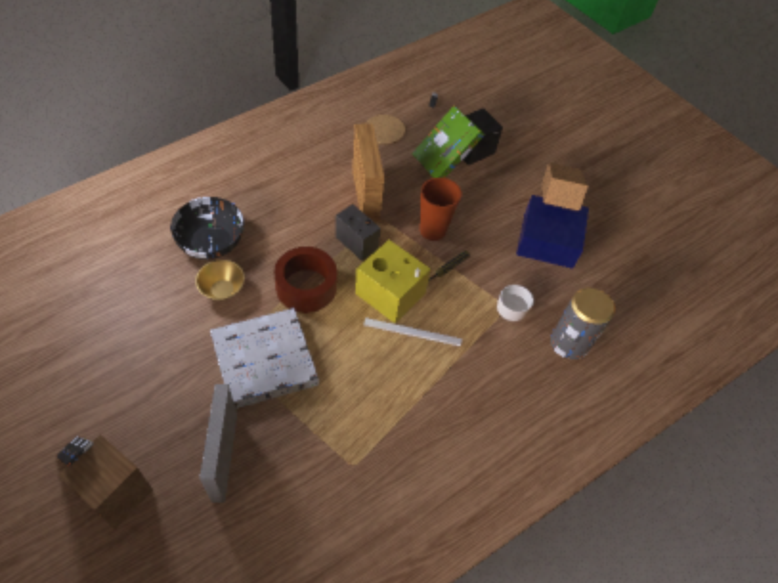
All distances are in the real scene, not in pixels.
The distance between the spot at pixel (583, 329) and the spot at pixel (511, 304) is 0.16 m.
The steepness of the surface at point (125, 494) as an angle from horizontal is 89 deg.
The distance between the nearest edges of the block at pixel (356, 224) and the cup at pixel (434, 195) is 0.08 m.
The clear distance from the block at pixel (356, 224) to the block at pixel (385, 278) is 0.04 m.
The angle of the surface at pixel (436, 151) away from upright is 46 deg.
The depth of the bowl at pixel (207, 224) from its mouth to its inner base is 0.05 m.
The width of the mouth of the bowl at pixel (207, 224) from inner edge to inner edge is 0.13 m.
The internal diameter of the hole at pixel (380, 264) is 0.03 m.
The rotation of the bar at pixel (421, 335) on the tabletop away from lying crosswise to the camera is 11 deg.
